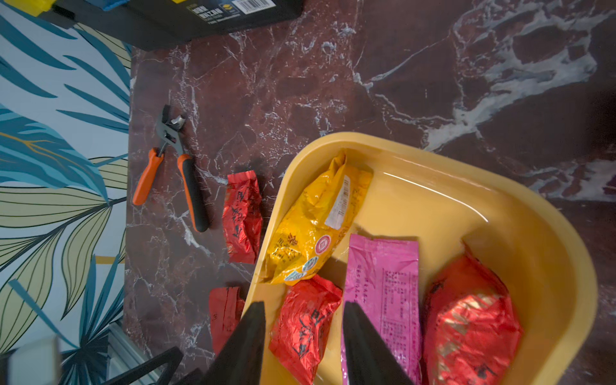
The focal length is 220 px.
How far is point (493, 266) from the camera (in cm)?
14.9
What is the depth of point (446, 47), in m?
0.165
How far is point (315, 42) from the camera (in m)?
0.222
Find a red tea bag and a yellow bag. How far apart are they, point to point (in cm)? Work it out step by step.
Red tea bag: pixel (225, 301), depth ≈ 27.5 cm
Yellow bag: pixel (317, 221), depth ≈ 15.1 cm
Offset in the image plane ≈ 15.6 cm
Depth offset = 27.5 − 15.1 = 12.4 cm
Distance = √(offset in the image plane² + depth offset²) = √(15.6² + 12.4²) = 19.9 cm
